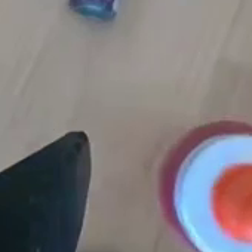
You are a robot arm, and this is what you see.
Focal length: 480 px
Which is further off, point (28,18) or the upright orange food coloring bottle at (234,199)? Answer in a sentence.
Point (28,18) is further away.
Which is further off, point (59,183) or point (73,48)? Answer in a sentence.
Point (73,48) is further away.
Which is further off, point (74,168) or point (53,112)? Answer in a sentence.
Point (53,112) is further away.
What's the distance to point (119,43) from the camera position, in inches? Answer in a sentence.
I'd say 7.7 in.
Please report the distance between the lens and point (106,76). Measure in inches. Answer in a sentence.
That's 7.7 in.
